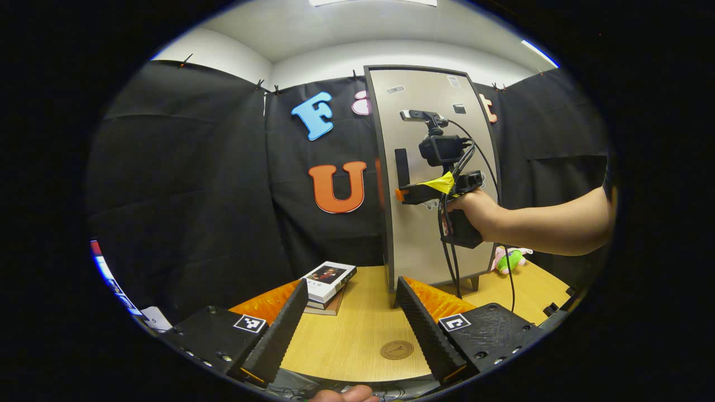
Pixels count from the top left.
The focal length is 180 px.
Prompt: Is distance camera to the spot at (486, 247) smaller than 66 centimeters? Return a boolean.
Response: True

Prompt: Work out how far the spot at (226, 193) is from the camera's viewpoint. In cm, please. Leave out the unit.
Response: 68.2

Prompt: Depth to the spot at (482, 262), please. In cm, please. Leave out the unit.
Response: 46.1

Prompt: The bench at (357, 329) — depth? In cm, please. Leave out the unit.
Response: 44.8

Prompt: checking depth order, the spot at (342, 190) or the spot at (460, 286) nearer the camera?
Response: spot at (460, 286)

